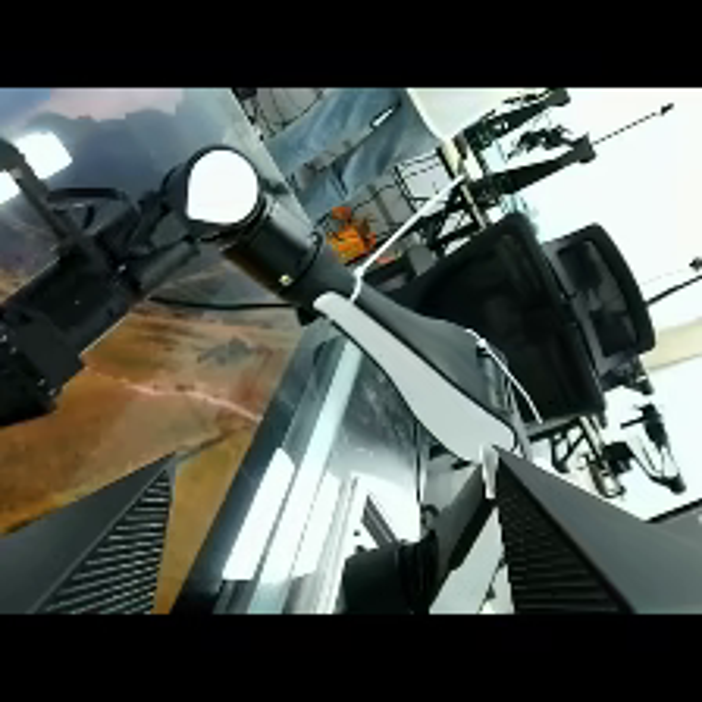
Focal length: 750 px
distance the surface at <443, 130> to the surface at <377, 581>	1754 mm
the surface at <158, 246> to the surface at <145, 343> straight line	204 mm
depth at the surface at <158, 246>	533 mm
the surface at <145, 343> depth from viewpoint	719 mm
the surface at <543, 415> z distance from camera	1788 mm
